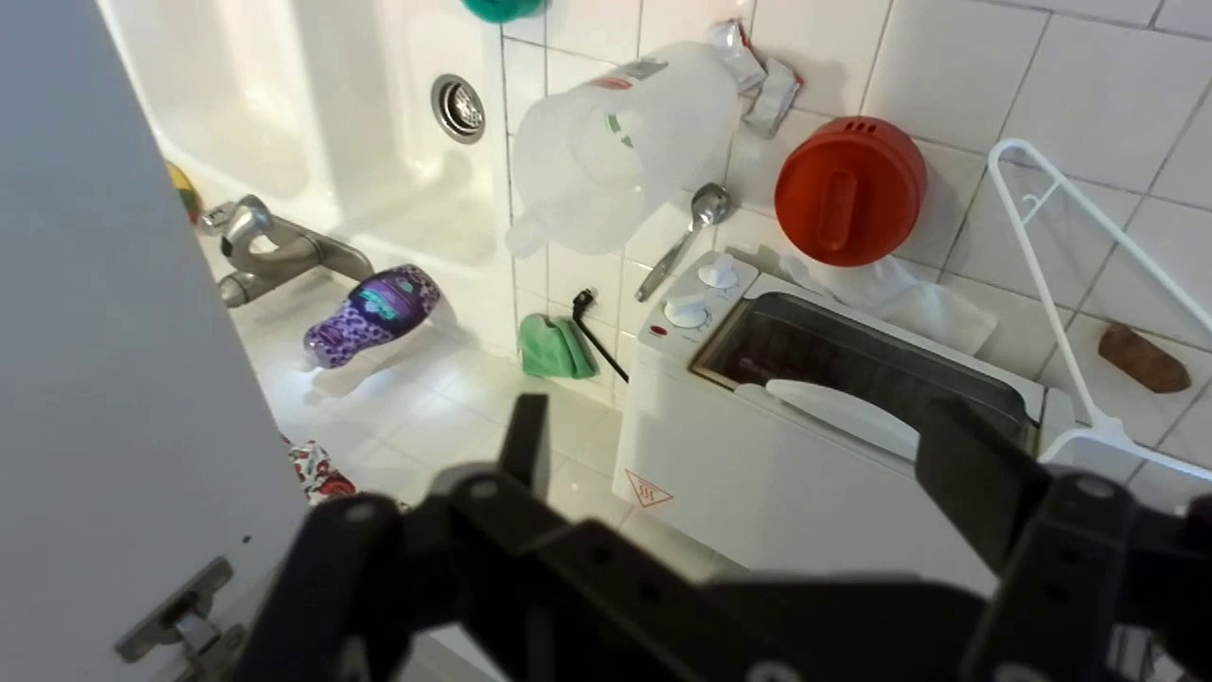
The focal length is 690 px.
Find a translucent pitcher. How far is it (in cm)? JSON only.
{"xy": [663, 134], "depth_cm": 54.7}
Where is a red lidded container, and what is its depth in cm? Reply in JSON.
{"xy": [847, 190], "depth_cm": 57.9}
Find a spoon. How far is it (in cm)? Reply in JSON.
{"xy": [685, 238], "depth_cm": 77.6}
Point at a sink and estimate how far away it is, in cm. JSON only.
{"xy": [407, 190], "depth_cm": 121.0}
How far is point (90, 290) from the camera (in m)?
0.31
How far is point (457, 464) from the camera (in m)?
0.91
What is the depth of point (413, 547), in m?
0.11
